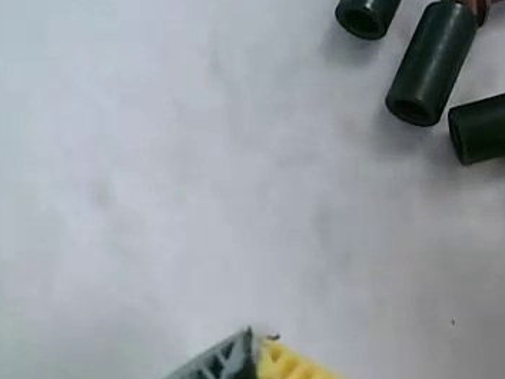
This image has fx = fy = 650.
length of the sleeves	4 cm
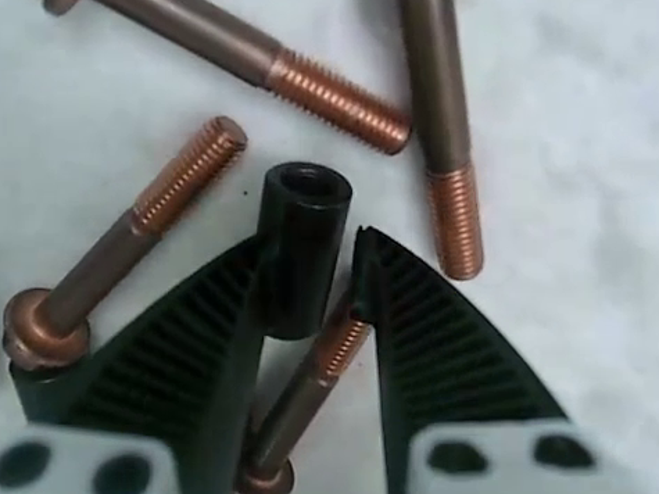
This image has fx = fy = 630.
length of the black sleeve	4 cm
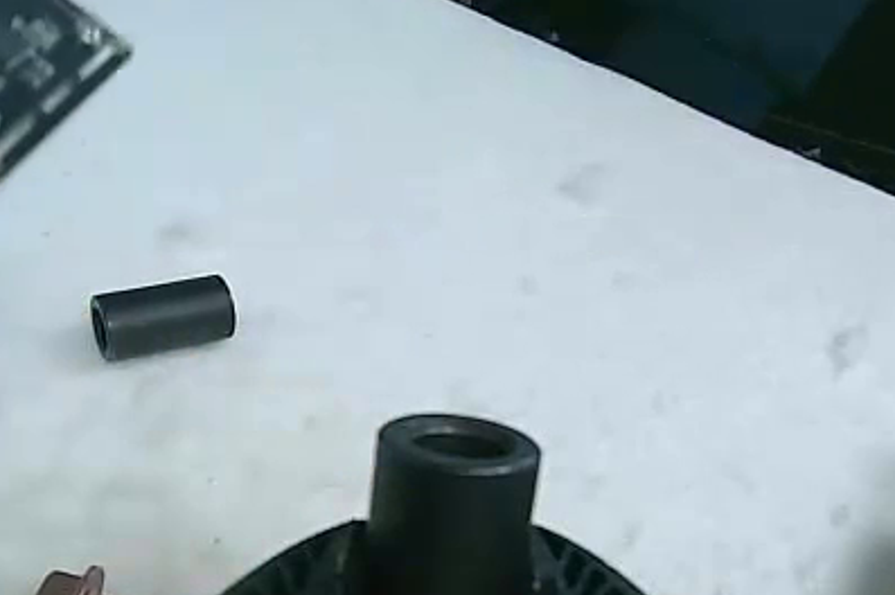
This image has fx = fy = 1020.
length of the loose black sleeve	4 cm
